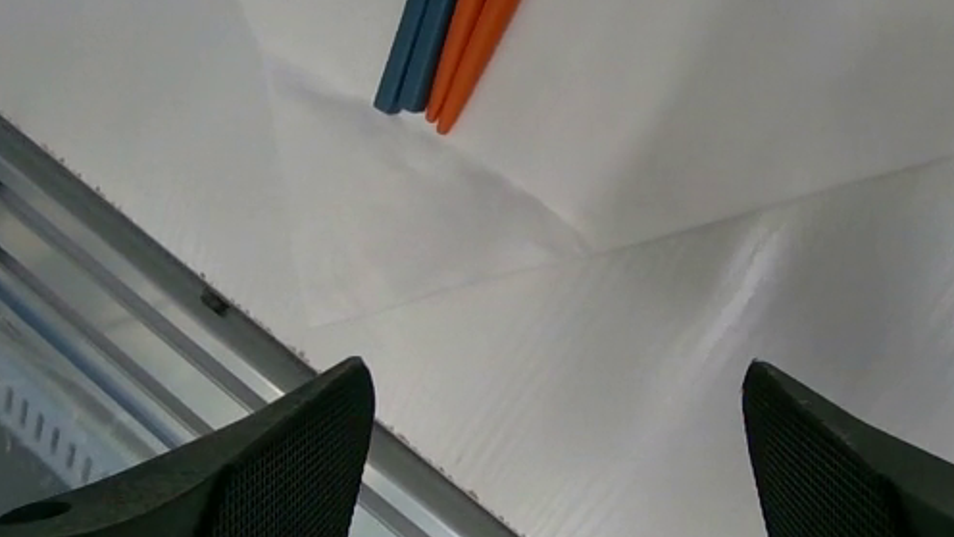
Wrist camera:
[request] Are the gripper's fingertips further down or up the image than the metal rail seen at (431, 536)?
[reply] up
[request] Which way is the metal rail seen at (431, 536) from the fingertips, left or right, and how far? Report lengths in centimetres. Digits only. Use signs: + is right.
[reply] -4.5
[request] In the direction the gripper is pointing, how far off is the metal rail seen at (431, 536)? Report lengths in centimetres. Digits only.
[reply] 2.3
